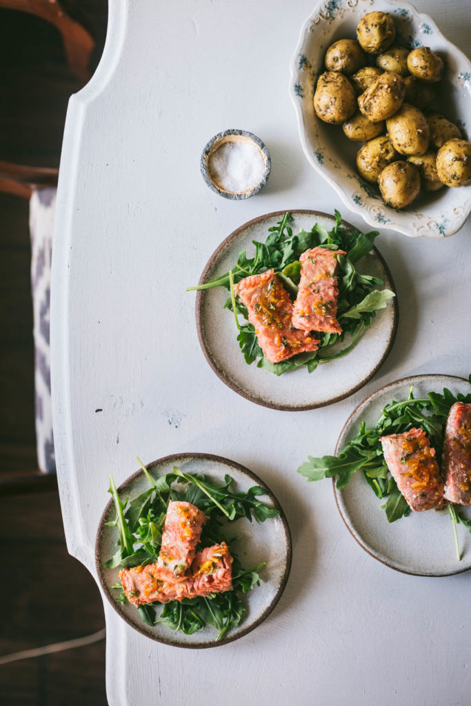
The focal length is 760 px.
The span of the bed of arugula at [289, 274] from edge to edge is 6.6 inches.
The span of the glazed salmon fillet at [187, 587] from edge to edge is 1.9 inches.
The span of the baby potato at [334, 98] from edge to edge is 1.7 inches.
